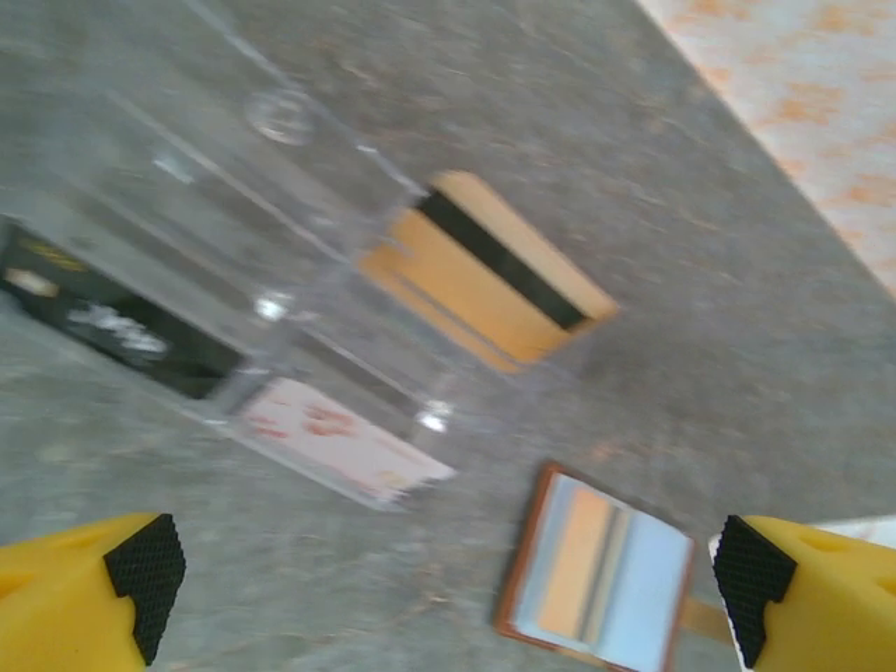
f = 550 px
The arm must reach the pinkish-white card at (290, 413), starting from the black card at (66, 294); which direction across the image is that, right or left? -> Right
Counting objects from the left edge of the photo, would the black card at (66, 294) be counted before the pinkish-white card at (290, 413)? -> Yes
